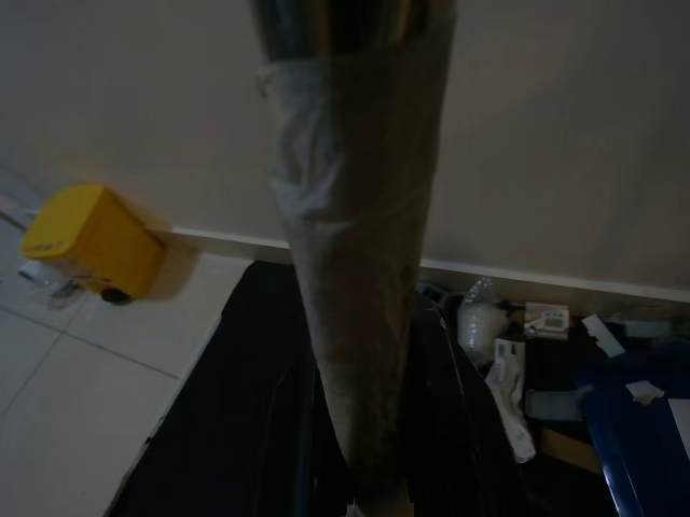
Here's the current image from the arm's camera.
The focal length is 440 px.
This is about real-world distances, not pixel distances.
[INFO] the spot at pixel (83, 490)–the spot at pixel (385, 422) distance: 104.7cm
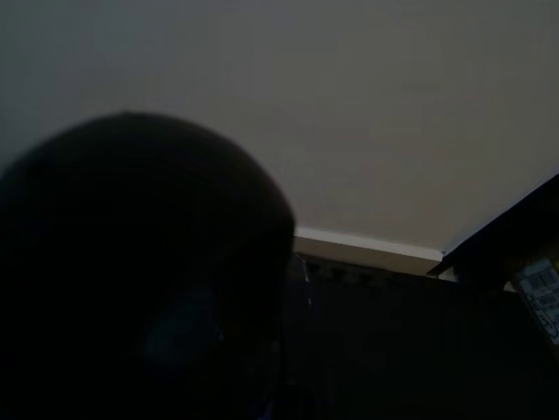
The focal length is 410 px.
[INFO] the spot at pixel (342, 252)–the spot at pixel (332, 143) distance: 28.4cm
